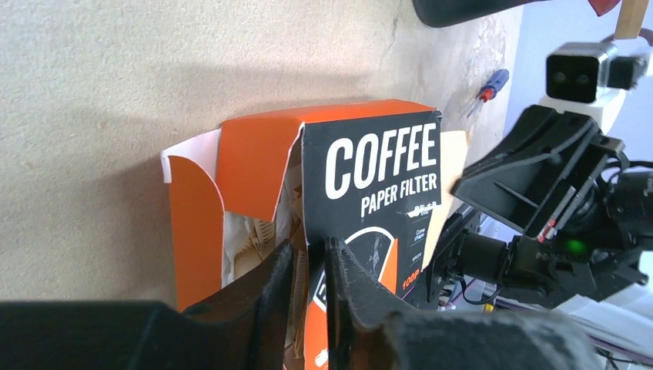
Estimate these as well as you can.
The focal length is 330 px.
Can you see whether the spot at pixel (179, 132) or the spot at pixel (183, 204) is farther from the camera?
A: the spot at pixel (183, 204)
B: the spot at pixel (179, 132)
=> B
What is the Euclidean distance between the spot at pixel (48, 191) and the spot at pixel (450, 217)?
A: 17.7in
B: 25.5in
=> A
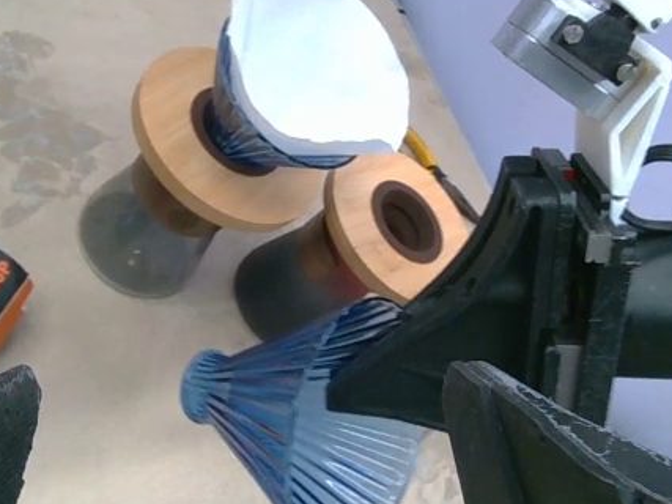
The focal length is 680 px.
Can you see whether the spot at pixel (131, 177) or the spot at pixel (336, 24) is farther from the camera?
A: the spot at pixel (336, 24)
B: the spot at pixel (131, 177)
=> B
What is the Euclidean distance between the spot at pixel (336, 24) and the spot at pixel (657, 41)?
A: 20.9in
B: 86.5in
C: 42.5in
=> A
